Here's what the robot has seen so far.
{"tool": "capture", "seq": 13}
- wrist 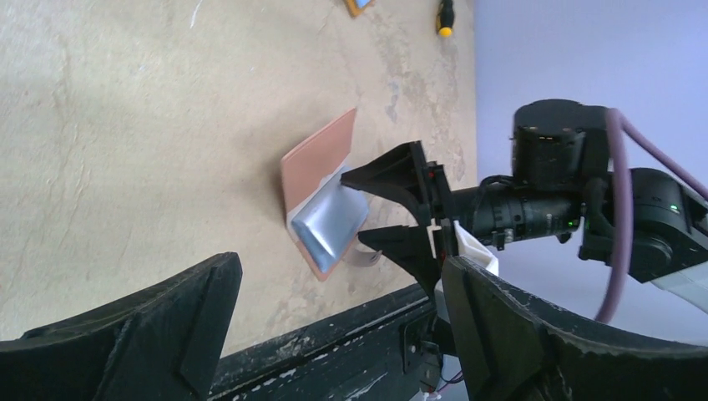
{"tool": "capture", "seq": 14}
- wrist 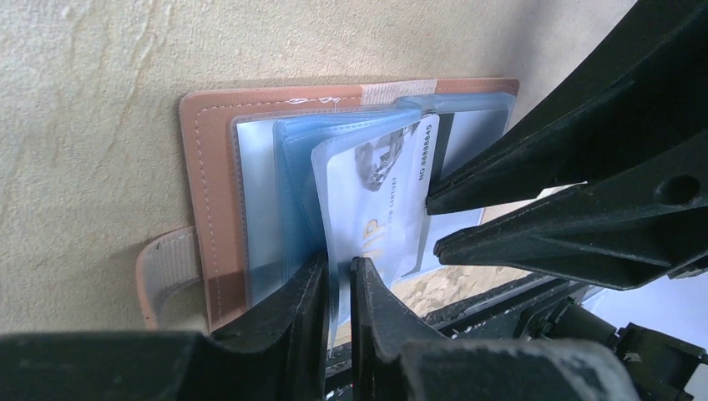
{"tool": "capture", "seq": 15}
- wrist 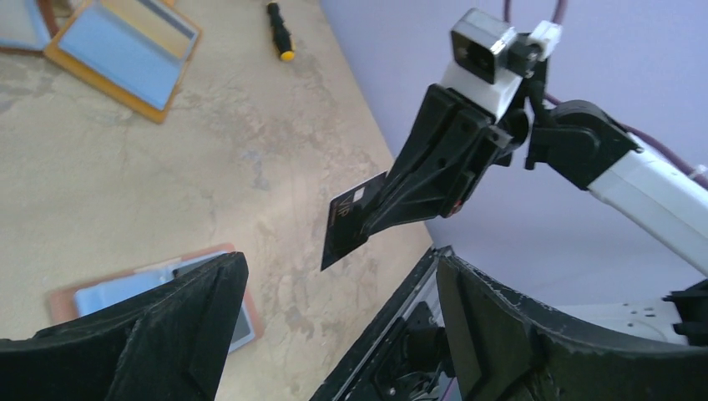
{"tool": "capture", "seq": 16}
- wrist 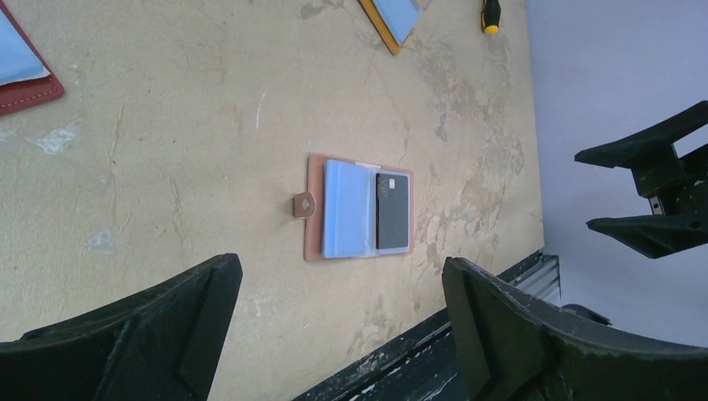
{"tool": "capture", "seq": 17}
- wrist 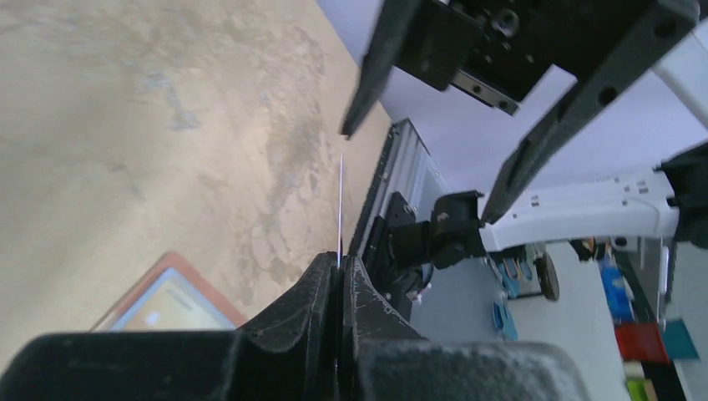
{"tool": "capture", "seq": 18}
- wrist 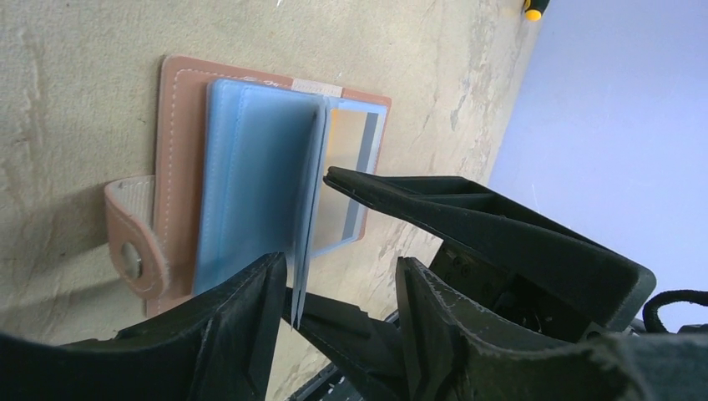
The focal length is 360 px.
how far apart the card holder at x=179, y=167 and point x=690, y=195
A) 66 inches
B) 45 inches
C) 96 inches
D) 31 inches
D
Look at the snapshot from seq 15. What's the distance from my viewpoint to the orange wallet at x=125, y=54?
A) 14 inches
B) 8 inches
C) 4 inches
A
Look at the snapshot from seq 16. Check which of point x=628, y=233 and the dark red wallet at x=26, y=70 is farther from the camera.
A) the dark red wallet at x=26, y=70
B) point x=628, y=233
B
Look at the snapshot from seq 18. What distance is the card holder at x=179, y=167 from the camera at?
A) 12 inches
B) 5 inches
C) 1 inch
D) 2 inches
B
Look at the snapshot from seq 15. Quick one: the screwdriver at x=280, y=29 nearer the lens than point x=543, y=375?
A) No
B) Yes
A
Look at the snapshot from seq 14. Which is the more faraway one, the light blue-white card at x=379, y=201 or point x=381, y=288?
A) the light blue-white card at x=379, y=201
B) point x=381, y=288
A
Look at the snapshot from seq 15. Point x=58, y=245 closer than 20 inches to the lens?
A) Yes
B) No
A
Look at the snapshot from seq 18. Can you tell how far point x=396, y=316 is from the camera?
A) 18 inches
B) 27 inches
A
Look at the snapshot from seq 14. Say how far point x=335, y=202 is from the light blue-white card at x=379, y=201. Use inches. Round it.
1 inch
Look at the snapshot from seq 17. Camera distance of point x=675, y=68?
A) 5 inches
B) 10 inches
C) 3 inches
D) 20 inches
B
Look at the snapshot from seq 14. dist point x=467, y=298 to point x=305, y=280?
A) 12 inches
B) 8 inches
B
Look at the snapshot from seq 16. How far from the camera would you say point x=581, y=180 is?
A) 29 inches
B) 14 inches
A
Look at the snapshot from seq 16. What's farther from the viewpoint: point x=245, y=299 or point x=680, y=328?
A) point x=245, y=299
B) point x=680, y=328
B
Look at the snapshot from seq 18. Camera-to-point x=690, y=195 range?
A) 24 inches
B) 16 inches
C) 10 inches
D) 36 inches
A
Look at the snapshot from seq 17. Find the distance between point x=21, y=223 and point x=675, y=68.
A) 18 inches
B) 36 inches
A
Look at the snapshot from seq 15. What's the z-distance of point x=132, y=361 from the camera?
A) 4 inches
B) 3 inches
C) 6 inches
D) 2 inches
B
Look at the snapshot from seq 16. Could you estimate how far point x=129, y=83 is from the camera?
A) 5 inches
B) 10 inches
B
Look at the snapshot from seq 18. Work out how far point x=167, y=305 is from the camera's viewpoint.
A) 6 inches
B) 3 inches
A
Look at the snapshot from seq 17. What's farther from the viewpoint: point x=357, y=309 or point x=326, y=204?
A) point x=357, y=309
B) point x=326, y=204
B
